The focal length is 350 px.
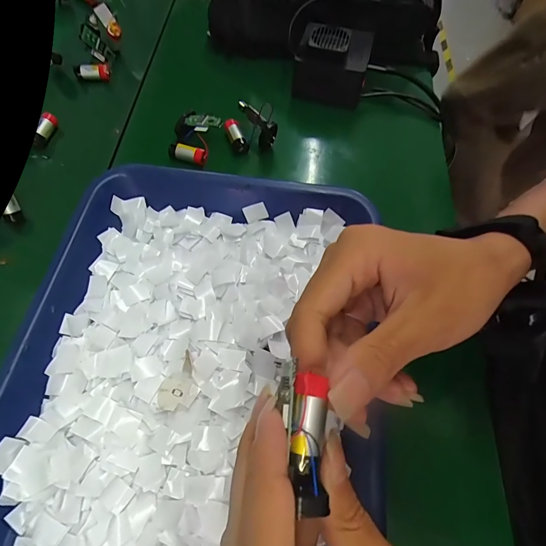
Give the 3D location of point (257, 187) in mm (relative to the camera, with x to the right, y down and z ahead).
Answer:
(-13, -74, 303)

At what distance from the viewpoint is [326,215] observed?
1.003ft

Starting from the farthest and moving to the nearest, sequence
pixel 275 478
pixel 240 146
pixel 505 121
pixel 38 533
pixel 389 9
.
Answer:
pixel 505 121, pixel 389 9, pixel 240 146, pixel 38 533, pixel 275 478

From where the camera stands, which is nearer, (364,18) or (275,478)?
(275,478)

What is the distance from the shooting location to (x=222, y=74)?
478 millimetres

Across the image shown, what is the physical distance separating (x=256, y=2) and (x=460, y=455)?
517 millimetres

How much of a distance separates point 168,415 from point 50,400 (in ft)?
0.271

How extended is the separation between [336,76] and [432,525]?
1.358ft

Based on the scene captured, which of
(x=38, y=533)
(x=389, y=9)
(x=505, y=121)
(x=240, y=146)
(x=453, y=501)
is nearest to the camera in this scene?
(x=38, y=533)

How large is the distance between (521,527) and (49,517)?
329mm

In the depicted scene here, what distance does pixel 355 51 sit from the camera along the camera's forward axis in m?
0.365

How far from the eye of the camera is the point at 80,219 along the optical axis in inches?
11.09

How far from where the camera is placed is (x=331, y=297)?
0.154m

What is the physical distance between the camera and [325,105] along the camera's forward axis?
409 mm

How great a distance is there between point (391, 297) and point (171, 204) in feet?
0.748

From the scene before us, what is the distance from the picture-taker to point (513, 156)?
97.5 cm

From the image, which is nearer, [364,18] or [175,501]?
[175,501]

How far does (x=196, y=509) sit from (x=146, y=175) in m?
0.257

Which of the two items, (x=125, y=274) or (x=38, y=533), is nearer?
(x=38, y=533)

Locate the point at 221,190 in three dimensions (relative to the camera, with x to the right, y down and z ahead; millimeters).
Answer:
(-46, -73, 308)

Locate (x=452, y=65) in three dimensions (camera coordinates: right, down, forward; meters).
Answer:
(0.866, -0.999, 1.672)

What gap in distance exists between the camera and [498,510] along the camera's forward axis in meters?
0.251

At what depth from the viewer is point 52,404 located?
0.234 m
